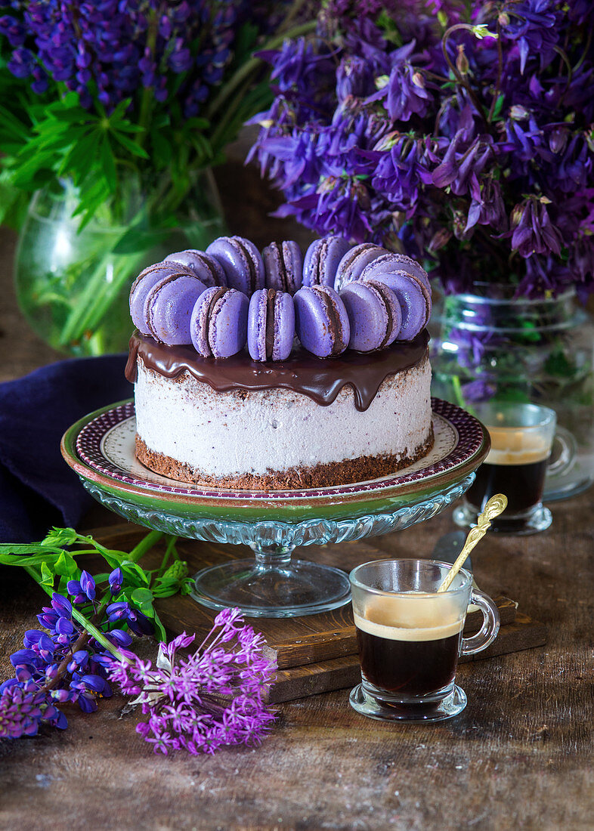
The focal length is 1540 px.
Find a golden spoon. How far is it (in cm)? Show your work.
Pixel: (476, 535)
Endpoints: (437, 592), (502, 493)
Span in the image = √((502 − 437)² + (592 − 493)²) = 118 px
Physical span ≈ 6.4 cm
Distance from the camera = focal length × physical span ÷ span in the image = 1540 × 6.4 ÷ 118 = 83.5 cm
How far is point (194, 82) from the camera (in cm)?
121.2
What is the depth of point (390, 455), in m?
0.910
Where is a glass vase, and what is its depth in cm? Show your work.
Pixel: (103, 255)
Endpoints: (23, 313), (211, 177)
Span in the image = √((211 − 23)² + (313 − 177)²) = 232 px
Physical span ≈ 18.9 cm
Distance from the camera = focal length × physical span ÷ span in the image = 1540 × 18.9 ÷ 232 = 125.5 cm
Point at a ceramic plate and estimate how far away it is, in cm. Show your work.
Pixel: (148, 489)
Endpoints: (68, 462), (470, 472)
Span in the image = √((470 − 68)² + (472 − 462)²) = 402 px
Physical span ≈ 23.0 cm
Distance from the camera = focal length × physical span ÷ span in the image = 1540 × 23.0 ÷ 402 = 88.1 cm
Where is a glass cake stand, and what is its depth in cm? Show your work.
Pixel: (274, 508)
Endpoints: (85, 485), (457, 498)
Span in the image = √((457 − 85)² + (498 − 485)²) = 372 px
Physical span ≈ 21.4 cm
Distance from the camera = focal length × physical span ÷ span in the image = 1540 × 21.4 ÷ 372 = 88.6 cm
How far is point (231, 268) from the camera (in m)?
0.961
